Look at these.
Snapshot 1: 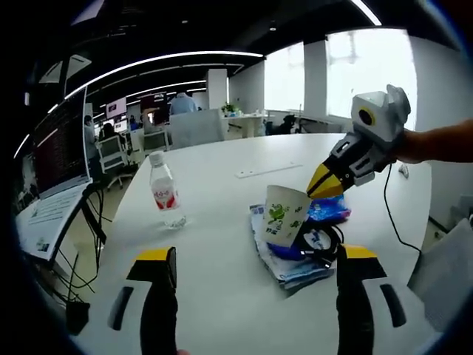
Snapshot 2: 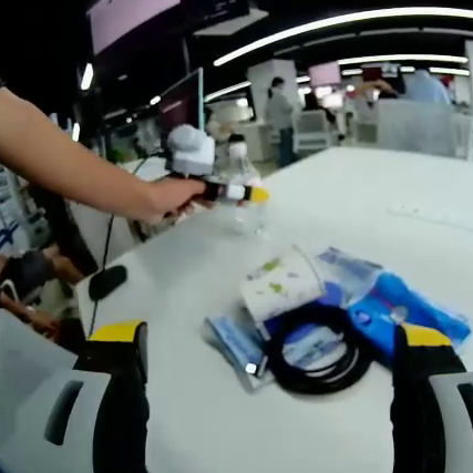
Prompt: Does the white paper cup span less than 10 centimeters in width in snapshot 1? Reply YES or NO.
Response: YES

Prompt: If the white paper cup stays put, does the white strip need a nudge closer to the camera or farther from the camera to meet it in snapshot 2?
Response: closer

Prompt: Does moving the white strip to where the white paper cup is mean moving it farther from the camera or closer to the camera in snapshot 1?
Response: closer

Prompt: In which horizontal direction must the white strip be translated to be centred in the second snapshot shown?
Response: left

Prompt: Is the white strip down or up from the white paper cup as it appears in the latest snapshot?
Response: up

